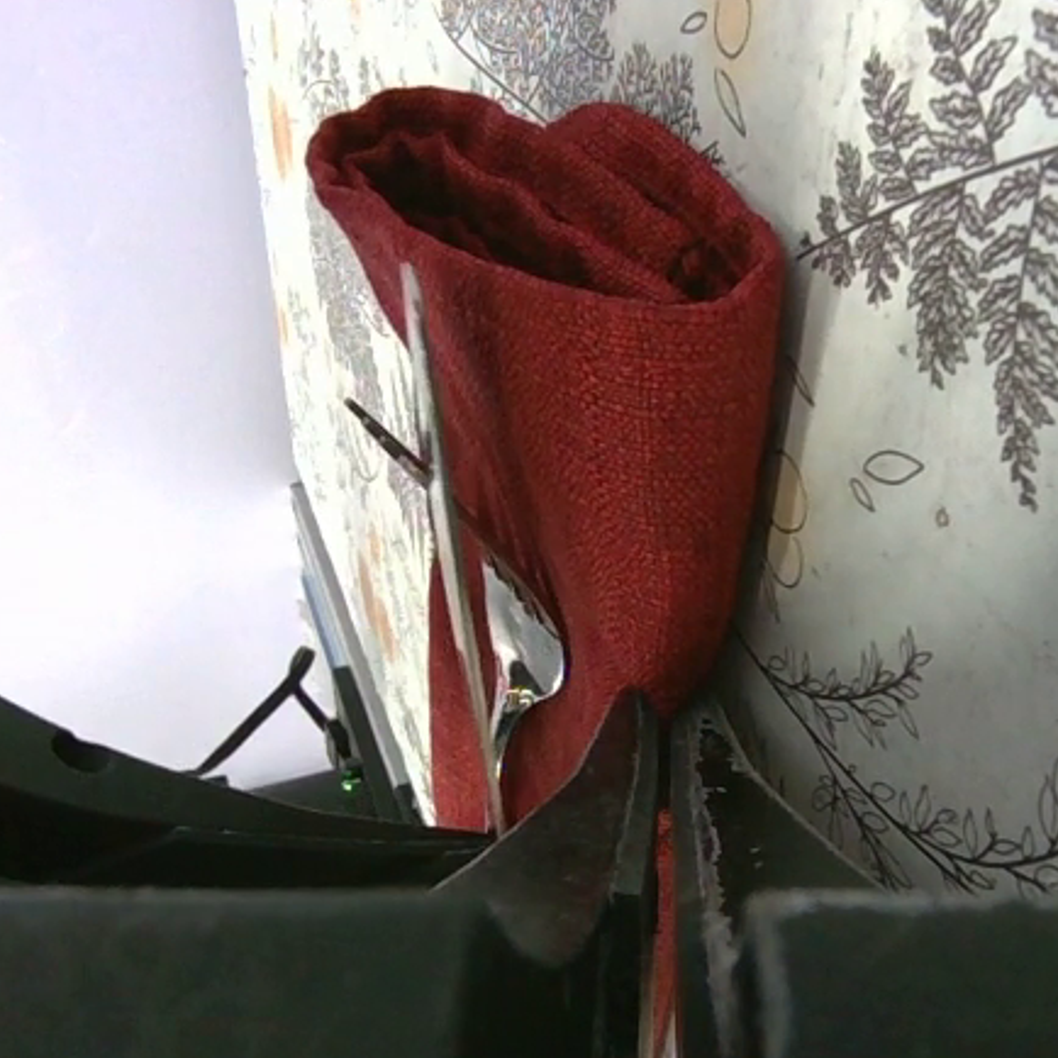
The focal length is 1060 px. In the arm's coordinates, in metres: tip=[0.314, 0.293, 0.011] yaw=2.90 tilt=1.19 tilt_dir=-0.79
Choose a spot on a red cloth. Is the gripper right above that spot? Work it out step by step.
Red cloth: at (596, 257)
Where the gripper would land: (667, 709)
Gap right in the picture: about -0.003 m
Gap up in the picture: about 0.062 m
Picture right, in the arm's axes = (cos(yaw), sin(yaw)) = (cos(2.90), sin(2.90)) = (-0.971, 0.239)
Picture up, in the arm's axes = (-sin(yaw), cos(yaw)) = (-0.239, -0.971)
Move = gap right * picture right + gap up * picture up = -0.003 * (-0.971, 0.239) + 0.062 * (-0.239, -0.971) = (-0.012, -0.061) m
Target = tip + move = (0.314, 0.293) + (-0.012, -0.061) = (0.302, 0.232) m
Distance to move = sqrt((-0.012)^2 + (-0.061)^2) = 0.062 m
Lined up (within 0.02 m)? 0.062 >= 0.02, so no
